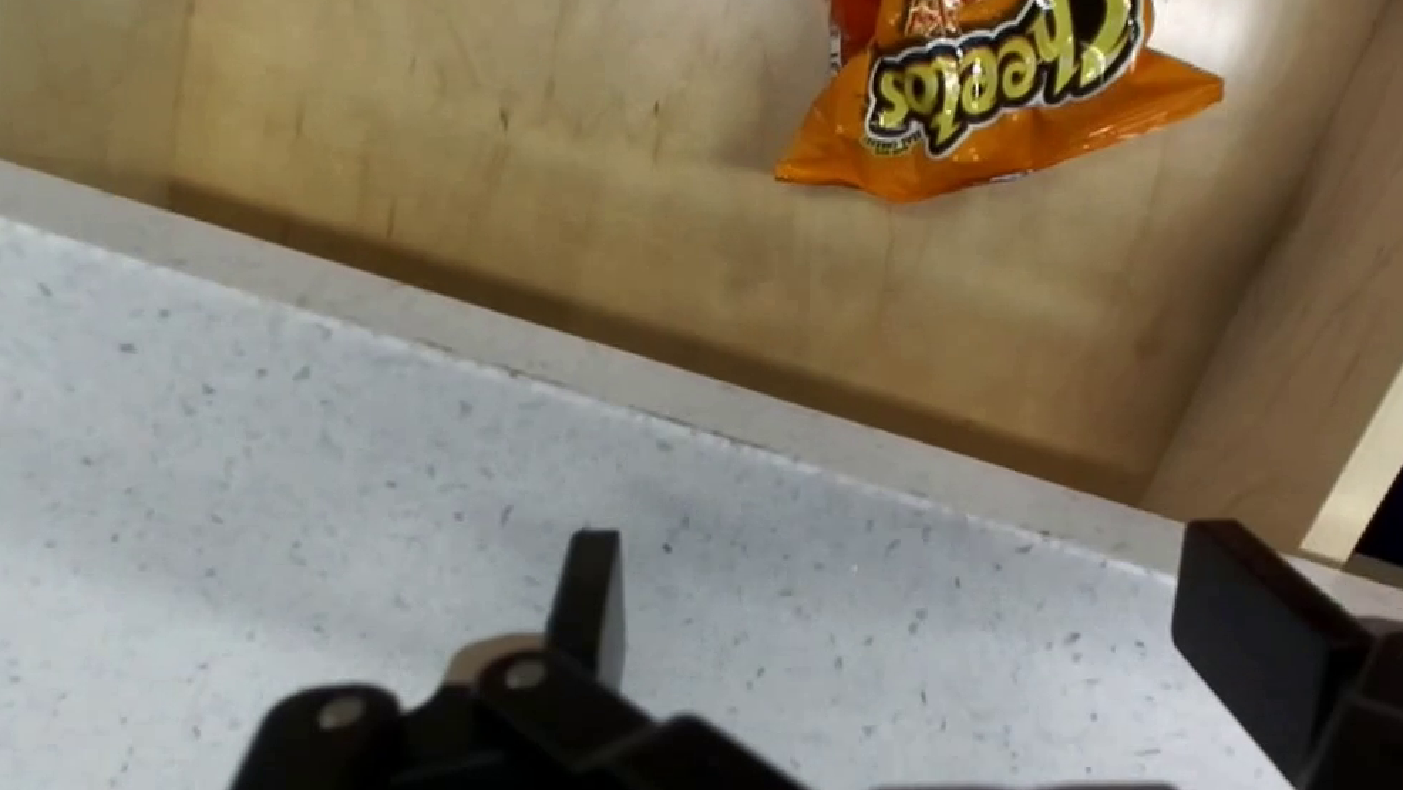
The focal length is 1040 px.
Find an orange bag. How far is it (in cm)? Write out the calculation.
Pixel: (1002, 77)
Edge pixels: (838, 74), (1207, 74)
Size in the image = 1207 - 838 = 369 px
Physical size: about 10.1 cm
Distance from the camera = focal length * physical size / size in the image = 1040 * 10.1 / 369 = 28.5 cm
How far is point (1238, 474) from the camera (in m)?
0.296
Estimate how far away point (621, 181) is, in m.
0.332
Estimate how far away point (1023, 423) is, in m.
0.348
